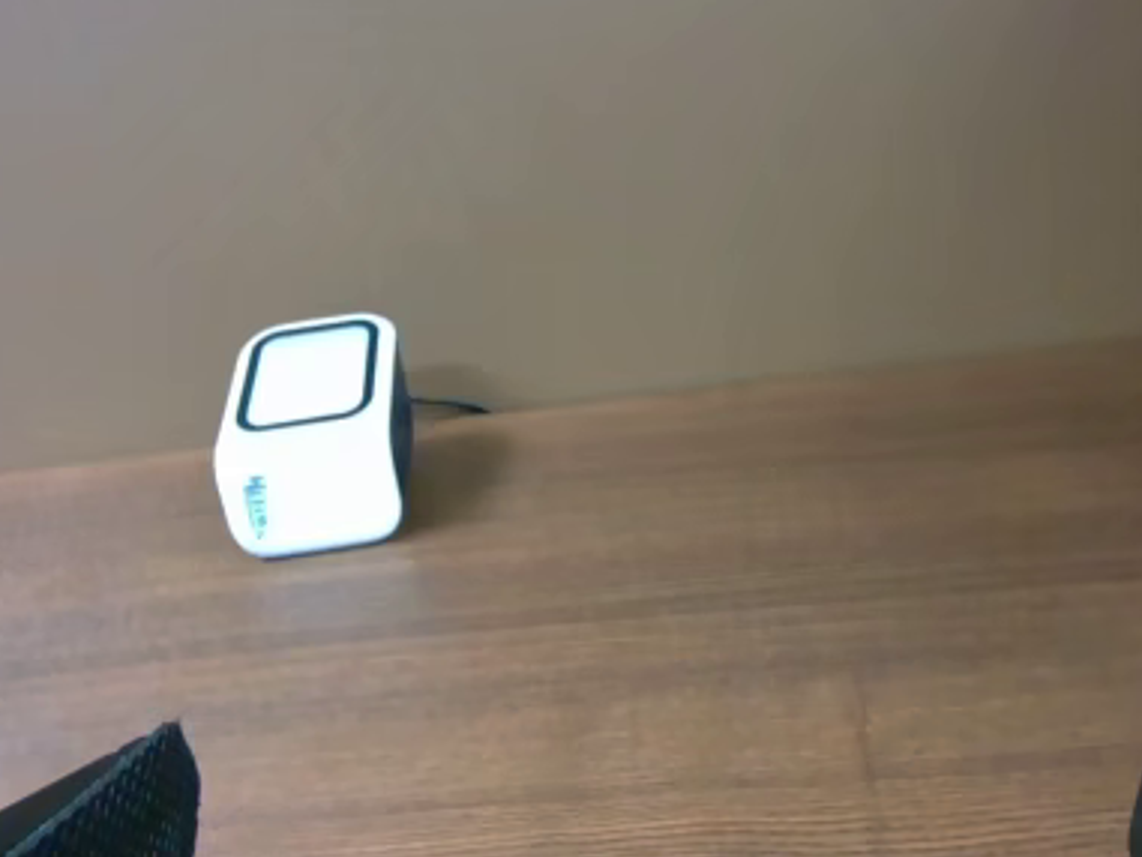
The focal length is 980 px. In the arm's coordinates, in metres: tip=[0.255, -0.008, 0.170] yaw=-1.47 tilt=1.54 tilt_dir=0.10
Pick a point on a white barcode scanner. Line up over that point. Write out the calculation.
White barcode scanner: pixel (319, 421)
Spot straight below the gripper: below the image
Error right in the image ≈ -0.193 m
Error up in the image ≈ 0.374 m
Image right, in the arm's axes = (cos(yaw), sin(yaw)) = (cos(-1.47), sin(-1.47)) = (0.101, -0.995)
Image up, in the arm's axes = (-sin(yaw), cos(yaw)) = (0.995, 0.101)
Move = error right × image right + error up × image up = -0.193 × (0.101, -0.995) + 0.374 × (0.995, 0.101) = (0.353, 0.230) m
Goal = tip + move = (0.255, -0.008) + (0.353, 0.230) = (0.608, 0.222) m
Length of the move = √(0.353² + 0.230²) = 0.421 m
Lined up before moving (within 0.02 m)? 0.421 ≥ 0.02, so no
